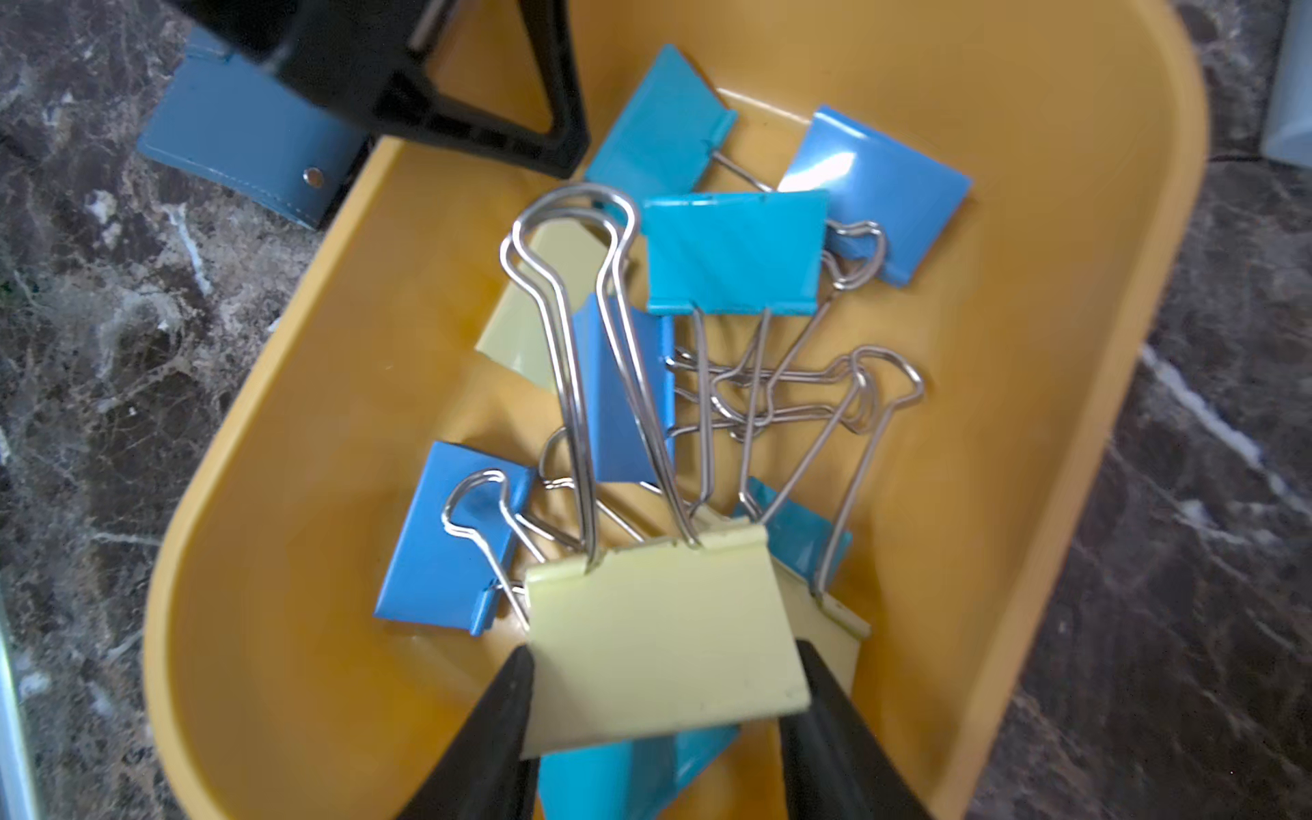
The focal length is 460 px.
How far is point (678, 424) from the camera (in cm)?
15.3
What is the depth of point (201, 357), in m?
0.18
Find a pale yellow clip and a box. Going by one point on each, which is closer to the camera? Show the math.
Pale yellow clip: pixel (660, 610), depth ≈ 9.0 cm
Box: pixel (284, 426), depth ≈ 11.2 cm
Comparison: 9.0 < 11.2
Answer: pale yellow clip
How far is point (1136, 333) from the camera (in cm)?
8.8
